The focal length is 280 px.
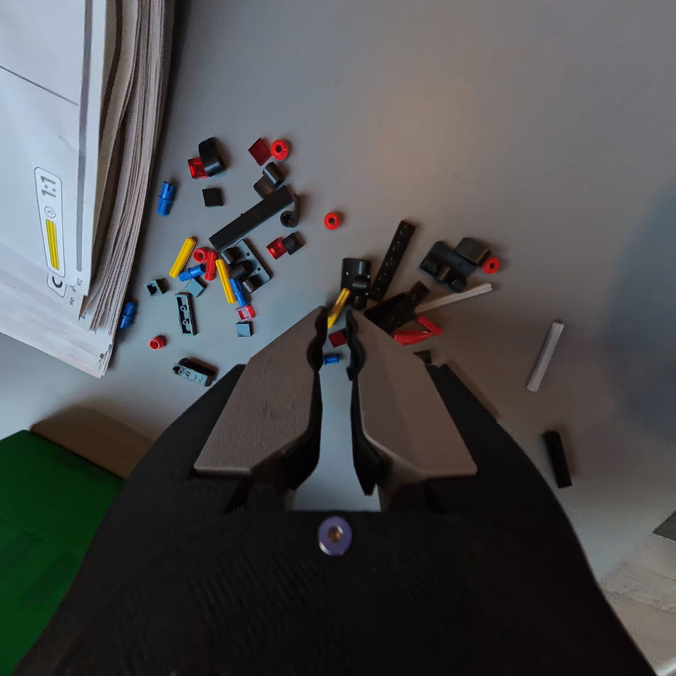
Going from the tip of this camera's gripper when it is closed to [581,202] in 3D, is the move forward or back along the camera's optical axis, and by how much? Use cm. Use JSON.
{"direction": "back", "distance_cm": 2.2}

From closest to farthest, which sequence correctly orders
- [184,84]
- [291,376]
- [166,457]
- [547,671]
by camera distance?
[547,671] → [166,457] → [291,376] → [184,84]

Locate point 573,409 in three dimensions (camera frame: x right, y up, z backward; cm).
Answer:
(13.6, -4.1, -16.4)

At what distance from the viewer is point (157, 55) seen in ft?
0.366

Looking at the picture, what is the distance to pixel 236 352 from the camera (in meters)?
0.168

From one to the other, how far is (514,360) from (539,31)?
14.2 centimetres

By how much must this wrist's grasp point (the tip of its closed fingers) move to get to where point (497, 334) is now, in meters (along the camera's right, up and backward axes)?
(0.086, -0.013, -0.001)

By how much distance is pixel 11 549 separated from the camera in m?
0.144

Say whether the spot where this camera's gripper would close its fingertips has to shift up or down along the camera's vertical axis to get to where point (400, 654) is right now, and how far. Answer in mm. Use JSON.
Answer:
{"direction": "down", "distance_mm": 57}

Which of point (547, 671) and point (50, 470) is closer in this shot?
point (547, 671)

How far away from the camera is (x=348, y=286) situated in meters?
0.148

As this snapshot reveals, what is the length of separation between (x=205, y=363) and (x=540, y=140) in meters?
0.203

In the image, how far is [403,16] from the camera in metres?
0.114

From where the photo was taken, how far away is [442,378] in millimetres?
90

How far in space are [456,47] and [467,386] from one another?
15.6 centimetres

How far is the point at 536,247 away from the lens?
138mm

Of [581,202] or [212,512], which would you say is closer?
[212,512]

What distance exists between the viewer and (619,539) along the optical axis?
0.191 meters

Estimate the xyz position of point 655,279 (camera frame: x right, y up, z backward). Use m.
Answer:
(0.154, 0.029, -0.138)

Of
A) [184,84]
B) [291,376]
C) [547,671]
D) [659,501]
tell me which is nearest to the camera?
[547,671]

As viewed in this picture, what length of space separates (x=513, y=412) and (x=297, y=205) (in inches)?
6.54

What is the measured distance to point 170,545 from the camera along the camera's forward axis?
0.159ft

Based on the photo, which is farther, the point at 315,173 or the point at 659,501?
the point at 659,501

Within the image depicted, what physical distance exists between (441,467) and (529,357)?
12.4cm

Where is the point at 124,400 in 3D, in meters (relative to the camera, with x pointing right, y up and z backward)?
(-0.139, -0.041, -0.185)

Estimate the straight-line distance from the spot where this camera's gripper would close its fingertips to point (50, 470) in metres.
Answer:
0.213

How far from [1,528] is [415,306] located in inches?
9.63
